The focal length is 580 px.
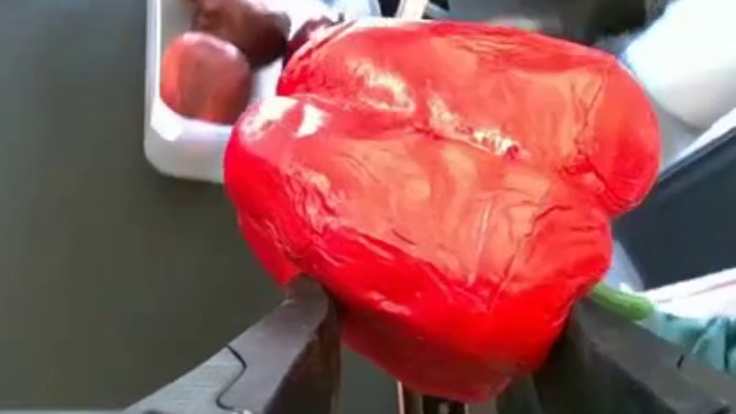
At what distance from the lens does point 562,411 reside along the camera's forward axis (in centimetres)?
8.7

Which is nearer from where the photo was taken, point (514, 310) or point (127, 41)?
point (514, 310)

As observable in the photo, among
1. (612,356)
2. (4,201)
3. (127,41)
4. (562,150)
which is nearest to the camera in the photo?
(612,356)

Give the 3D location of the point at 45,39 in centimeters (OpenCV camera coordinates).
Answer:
(-21.4, -11.1, 38.3)

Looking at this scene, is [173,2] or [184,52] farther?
[173,2]

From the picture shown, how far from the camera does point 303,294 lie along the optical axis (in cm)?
9.9

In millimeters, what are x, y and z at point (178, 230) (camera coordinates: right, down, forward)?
(-119, 15, 364)

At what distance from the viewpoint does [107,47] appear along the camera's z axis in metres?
0.406

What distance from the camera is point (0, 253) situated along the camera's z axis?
0.305m

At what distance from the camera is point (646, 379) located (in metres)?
0.066

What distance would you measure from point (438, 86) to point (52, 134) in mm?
326

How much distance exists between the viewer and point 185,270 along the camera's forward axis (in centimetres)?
35.2

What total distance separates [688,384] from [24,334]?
0.312 meters

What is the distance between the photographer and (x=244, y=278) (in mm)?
370

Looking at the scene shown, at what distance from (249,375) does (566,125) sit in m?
0.063

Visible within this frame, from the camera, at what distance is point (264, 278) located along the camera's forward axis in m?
0.377

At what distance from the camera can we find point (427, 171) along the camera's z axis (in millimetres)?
93

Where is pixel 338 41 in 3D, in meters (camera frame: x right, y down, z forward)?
(-0.006, -0.032, 0.113)

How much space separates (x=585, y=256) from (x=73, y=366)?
0.287m

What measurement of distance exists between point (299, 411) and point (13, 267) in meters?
0.287

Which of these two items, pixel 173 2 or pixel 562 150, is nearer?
pixel 562 150

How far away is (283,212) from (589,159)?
52mm

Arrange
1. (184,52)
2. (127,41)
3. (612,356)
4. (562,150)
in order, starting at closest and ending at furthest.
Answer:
(612,356) → (562,150) → (184,52) → (127,41)
